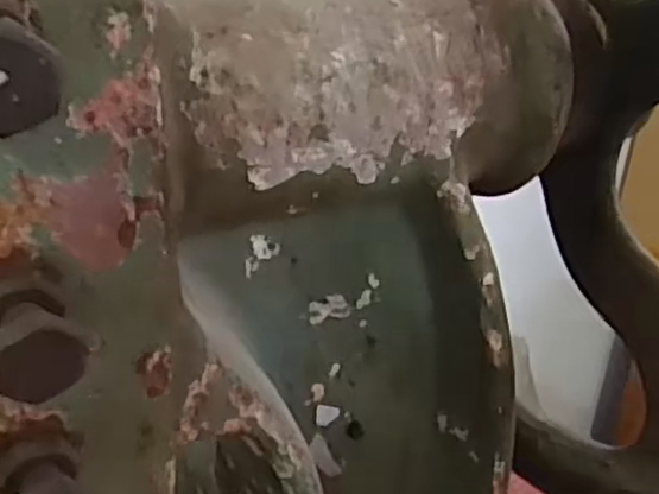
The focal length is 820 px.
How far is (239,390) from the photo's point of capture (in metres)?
0.26

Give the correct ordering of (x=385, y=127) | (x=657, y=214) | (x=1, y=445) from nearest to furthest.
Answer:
(x=1, y=445)
(x=385, y=127)
(x=657, y=214)

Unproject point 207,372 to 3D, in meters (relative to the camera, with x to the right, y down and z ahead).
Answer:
(-0.036, 0.037, 0.246)

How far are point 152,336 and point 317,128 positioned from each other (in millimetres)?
88

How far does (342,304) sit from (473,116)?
100 mm

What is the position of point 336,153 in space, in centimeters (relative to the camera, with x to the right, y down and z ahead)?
(0.2, -3.0, 26.4)

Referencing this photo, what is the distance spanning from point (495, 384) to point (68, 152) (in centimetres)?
23.8

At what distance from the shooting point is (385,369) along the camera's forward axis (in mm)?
377

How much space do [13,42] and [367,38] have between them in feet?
0.50

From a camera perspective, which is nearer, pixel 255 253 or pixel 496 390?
pixel 255 253

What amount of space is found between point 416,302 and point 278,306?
7.3 cm

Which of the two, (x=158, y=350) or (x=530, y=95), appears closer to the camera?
(x=158, y=350)

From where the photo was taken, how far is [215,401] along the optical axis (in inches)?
9.91

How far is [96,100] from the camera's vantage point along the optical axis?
0.17 m

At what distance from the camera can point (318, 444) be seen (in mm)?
372

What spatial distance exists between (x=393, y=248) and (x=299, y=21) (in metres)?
0.12

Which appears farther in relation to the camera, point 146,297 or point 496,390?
point 496,390

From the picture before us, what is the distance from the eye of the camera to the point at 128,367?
204 mm

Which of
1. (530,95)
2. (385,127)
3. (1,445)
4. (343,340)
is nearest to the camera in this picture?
(1,445)

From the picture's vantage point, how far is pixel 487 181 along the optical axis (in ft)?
1.05

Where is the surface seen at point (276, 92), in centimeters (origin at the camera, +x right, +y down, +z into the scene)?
(-1.6, -4.7, 24.7)

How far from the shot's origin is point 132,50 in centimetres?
16.9

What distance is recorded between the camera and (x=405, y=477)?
422mm
